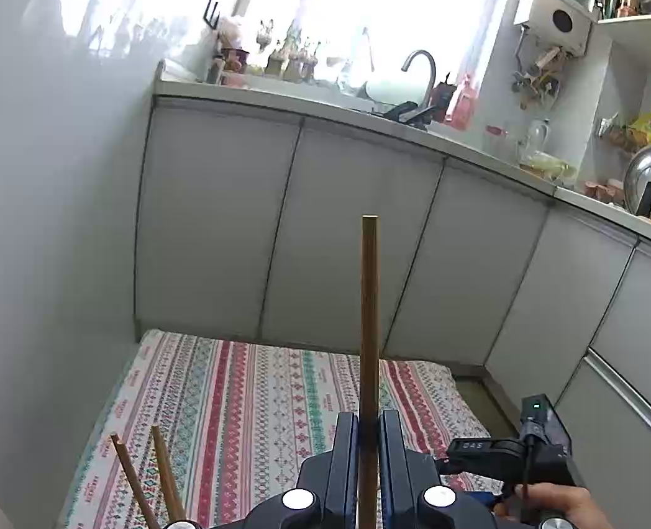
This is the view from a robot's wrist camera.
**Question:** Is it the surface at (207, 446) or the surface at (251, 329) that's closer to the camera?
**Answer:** surface at (207, 446)

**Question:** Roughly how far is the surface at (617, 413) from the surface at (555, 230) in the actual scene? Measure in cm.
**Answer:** 60.8

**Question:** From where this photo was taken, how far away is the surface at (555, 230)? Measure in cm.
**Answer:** 105.3

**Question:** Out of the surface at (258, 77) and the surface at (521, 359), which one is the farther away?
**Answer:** surface at (258, 77)

